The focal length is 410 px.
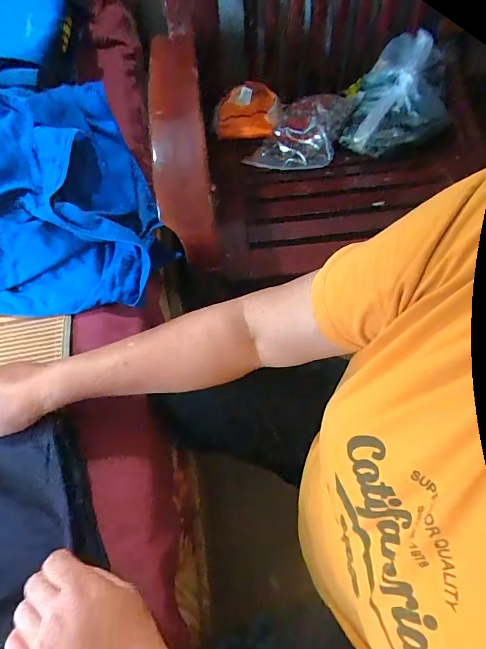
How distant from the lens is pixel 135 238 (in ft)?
1.708

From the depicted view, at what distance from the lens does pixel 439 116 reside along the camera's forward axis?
762mm

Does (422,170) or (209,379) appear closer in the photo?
(209,379)

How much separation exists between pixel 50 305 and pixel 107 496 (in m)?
0.257

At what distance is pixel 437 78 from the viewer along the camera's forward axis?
0.747 metres

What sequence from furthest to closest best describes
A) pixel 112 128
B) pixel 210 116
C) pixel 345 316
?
pixel 210 116 → pixel 112 128 → pixel 345 316

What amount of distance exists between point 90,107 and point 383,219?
50.7cm

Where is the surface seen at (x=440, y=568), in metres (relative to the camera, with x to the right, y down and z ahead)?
(0.123, 0.152, 0.253)

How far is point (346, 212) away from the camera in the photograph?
73.7cm

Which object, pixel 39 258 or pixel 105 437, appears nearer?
pixel 105 437

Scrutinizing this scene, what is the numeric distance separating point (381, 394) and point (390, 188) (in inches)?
22.25

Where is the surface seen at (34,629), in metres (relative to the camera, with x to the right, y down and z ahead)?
(-0.165, 0.242, 0.322)

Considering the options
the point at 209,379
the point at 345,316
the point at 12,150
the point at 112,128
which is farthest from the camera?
the point at 112,128

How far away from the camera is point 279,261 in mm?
713

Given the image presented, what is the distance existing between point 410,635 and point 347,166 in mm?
754

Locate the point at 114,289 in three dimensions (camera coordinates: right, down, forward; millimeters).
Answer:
(-169, -46, 534)

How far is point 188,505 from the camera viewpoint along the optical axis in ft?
1.828

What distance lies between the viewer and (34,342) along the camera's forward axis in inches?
20.99

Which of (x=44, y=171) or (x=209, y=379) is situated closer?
(x=209, y=379)

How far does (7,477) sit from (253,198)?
1.907 feet

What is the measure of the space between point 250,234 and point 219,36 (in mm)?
480

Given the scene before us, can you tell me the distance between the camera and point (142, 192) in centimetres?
59.0

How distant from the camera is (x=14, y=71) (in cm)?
60.3
